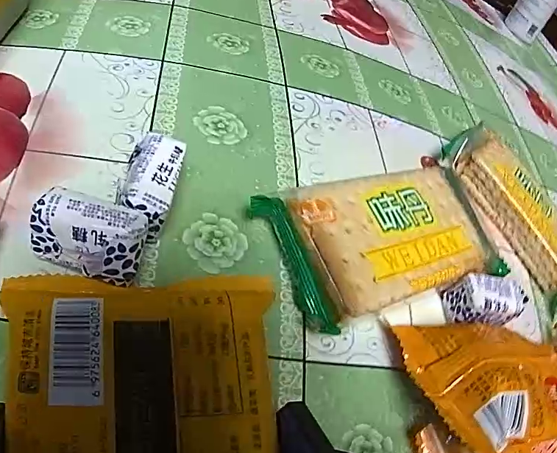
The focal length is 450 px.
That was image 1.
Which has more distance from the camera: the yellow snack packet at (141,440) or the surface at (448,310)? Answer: the surface at (448,310)
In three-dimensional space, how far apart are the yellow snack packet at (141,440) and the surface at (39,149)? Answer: about 4.5 in
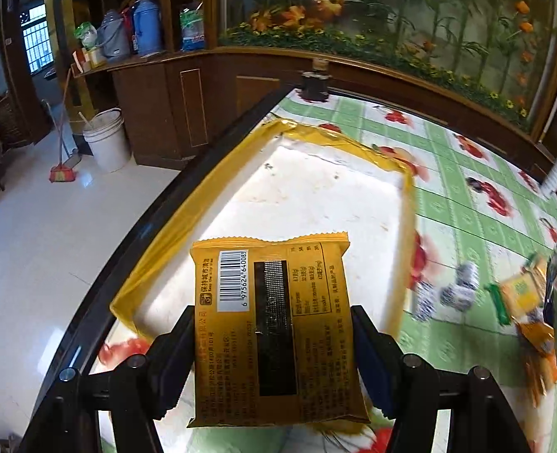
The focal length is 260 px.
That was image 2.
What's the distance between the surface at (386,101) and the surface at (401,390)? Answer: about 50.5 in
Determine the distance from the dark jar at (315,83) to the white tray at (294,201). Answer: about 13.5 in
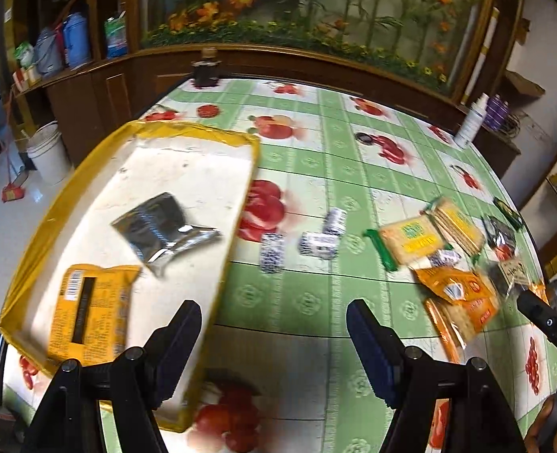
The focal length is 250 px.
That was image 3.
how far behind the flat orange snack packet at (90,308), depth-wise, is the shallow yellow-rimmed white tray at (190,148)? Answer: about 6.0 in
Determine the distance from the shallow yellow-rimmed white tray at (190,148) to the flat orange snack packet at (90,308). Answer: about 8.9 in
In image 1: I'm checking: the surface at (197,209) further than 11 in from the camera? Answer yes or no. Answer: no
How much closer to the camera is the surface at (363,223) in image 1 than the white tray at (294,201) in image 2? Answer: 4.8 in
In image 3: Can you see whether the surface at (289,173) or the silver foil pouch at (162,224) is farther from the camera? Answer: the surface at (289,173)
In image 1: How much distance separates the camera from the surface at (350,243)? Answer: about 5.9 in
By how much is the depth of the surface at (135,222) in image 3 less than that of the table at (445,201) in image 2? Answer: 4.4 in
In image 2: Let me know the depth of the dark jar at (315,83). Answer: about 18.8 in
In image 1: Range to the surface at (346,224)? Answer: about 6.1 in
